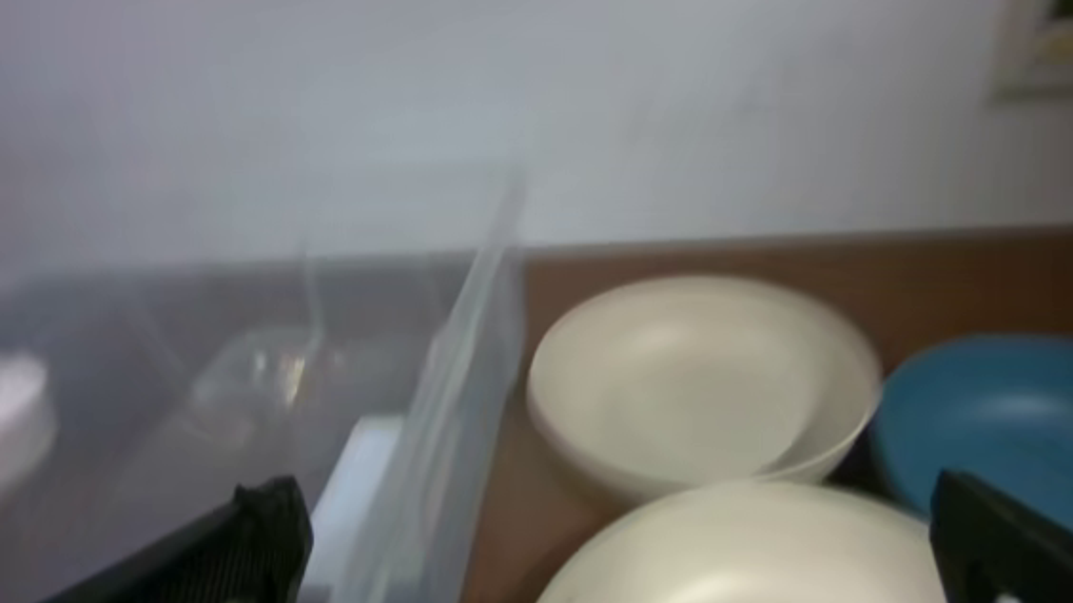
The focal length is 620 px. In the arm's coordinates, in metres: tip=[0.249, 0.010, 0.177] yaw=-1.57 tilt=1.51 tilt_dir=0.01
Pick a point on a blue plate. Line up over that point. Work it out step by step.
Blue plate: pixel (1058, 415)
Where the gripper would land: below the image
Offset right in the image ≈ 0.253 m
Offset up in the image ≈ 0.213 m
Image right, in the arm's axes = (cos(yaw), sin(yaw)) = (cos(-1.57), sin(-1.57)) = (0.001, -1.000)
Image up, in the arm's axes = (-sin(yaw), cos(yaw)) = (1.000, 0.001)
Move = offset right * image right + offset up * image up = 0.253 * (0.001, -1.000) + 0.213 * (1.000, 0.001) = (0.213, -0.253) m
Goal = tip + move = (0.249, 0.010) + (0.213, -0.253) = (0.462, -0.243) m
Length of the move = sqrt(0.213^2 + (-0.253)^2) = 0.331 m
Lined up already (within 0.02 m)? 0.331 >= 0.02, so no
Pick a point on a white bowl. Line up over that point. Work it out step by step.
White bowl: pixel (704, 377)
Where the gripper would land: below the image
Offset right in the image ≈ 0.056 m
Offset up in the image ≈ 0.281 m
Image right, in the arm's axes = (cos(yaw), sin(yaw)) = (cos(-1.57), sin(-1.57)) = (0.001, -1.000)
Image up, in the arm's axes = (-sin(yaw), cos(yaw)) = (1.000, 0.001)
Move = offset right * image right + offset up * image up = 0.056 * (0.001, -1.000) + 0.281 * (1.000, 0.001) = (0.281, -0.056) m
Goal = tip + move = (0.249, 0.010) + (0.281, -0.056) = (0.530, -0.046) m
Length of the move = sqrt(0.281^2 + (-0.056)^2) = 0.287 m
Lined up already (within 0.02 m)? 0.287 >= 0.02, so no
